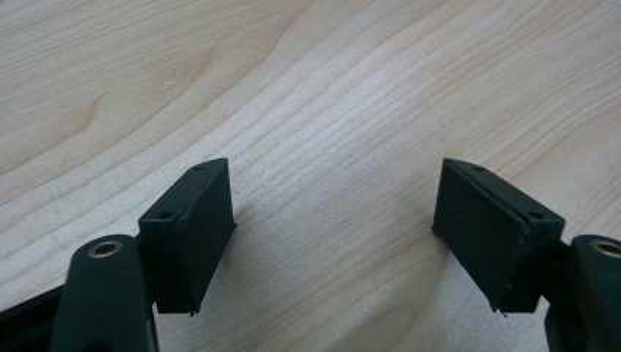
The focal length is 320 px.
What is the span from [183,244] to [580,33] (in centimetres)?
19.2

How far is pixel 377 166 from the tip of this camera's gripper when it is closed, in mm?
15

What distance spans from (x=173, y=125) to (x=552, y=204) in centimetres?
14.0

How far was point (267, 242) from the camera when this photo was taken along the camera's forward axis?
0.102m

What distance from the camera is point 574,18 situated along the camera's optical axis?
0.503 ft

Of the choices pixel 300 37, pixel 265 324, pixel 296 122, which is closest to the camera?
pixel 265 324

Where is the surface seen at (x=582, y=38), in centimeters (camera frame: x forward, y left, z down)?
(14.7, -12.6, -6.4)

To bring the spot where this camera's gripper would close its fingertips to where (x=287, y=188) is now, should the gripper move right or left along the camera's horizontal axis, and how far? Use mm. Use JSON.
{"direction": "left", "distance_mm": 18}

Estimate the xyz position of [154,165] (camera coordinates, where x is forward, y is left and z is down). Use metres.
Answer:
(0.115, 0.057, -0.004)

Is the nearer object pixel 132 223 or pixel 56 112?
pixel 132 223

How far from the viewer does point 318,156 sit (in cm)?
11.7

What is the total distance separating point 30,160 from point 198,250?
92 millimetres

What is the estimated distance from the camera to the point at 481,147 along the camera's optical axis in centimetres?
11.9

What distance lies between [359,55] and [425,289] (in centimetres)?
10.0

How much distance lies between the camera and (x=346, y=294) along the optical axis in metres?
0.095

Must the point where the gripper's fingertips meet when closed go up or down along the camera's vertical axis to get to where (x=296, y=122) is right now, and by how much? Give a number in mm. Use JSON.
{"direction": "up", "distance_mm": 23}

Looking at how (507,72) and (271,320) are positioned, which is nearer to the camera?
(271,320)

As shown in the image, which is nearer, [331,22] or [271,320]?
[271,320]

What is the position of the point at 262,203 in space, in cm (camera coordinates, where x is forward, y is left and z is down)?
(10.8, 1.6, 0.9)

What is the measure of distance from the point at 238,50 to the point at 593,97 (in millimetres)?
152

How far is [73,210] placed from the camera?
10.7 centimetres

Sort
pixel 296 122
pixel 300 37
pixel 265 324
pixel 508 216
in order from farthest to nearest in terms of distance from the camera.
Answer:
pixel 300 37 → pixel 296 122 → pixel 265 324 → pixel 508 216

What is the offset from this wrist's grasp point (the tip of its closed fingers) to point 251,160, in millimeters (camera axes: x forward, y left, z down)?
(4, 31, -8)

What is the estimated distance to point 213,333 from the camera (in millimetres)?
90

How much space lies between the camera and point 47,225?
104 millimetres

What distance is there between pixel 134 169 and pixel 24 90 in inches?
2.62

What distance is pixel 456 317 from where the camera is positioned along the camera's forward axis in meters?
0.092
